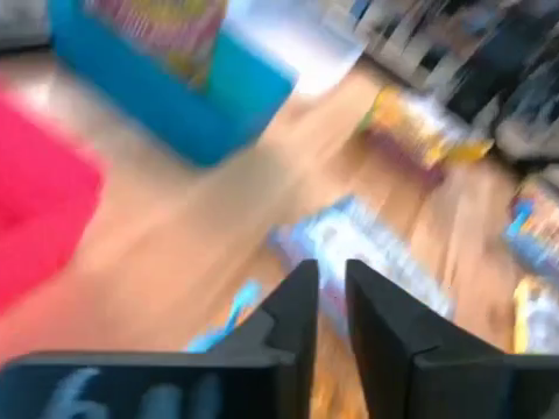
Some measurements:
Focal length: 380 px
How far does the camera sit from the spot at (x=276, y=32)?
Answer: 0.509 m
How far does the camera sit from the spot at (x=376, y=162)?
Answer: 0.464 m
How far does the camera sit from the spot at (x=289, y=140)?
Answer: 0.410 m
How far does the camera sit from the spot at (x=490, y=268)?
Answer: 0.412 m
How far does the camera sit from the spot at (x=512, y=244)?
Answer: 0.458 m
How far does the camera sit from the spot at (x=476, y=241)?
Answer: 0.439 m
